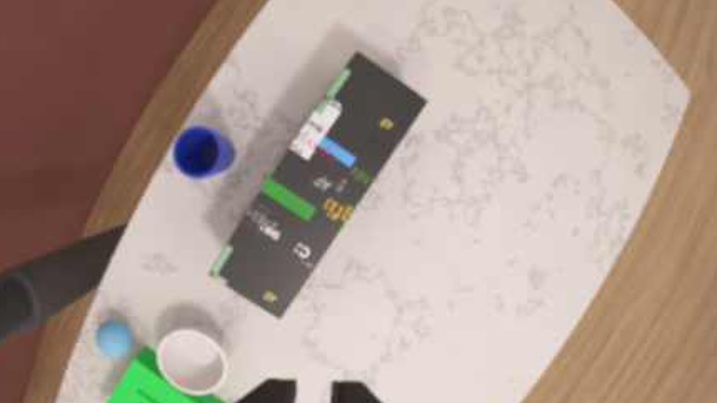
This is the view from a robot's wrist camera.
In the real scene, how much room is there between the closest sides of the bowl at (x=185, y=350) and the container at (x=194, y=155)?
about 0.168 m

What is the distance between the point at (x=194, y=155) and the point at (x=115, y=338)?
about 0.233 m

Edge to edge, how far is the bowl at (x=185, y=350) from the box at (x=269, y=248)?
about 0.079 m

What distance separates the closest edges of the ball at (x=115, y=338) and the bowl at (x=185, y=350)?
about 0.045 m

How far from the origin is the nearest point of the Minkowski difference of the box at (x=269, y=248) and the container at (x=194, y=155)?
about 0.044 m

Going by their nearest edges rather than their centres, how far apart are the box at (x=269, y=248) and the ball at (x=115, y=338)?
about 0.157 m

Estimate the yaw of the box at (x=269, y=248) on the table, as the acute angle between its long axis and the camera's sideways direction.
about 56°

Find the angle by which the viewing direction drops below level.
about 81°

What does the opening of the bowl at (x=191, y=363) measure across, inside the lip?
about 0.076 m

